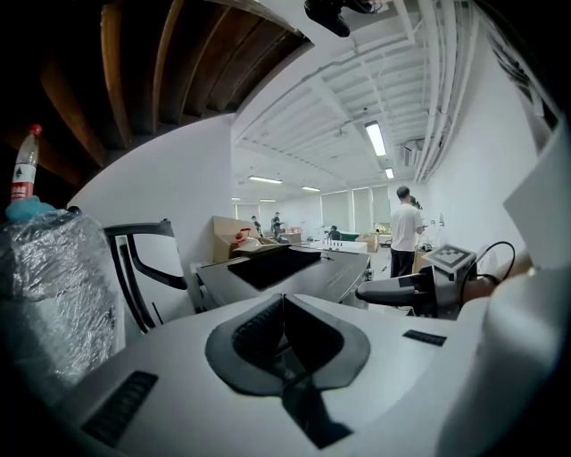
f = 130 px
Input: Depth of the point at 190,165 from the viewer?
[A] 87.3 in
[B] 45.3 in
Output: B
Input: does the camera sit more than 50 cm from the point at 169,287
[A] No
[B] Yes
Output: B
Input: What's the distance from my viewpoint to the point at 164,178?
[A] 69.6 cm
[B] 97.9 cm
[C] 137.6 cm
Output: B
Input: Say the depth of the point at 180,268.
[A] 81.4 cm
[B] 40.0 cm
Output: A
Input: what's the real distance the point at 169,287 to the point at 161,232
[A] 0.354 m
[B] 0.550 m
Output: A
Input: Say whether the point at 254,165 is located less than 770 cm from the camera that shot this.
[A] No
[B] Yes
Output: B
